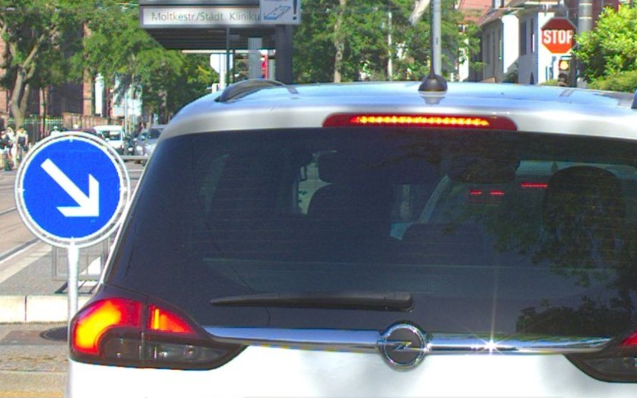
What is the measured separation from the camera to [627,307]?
18.8 ft

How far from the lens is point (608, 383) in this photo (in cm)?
579

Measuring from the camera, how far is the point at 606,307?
19.0 feet

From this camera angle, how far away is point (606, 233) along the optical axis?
5.86 metres
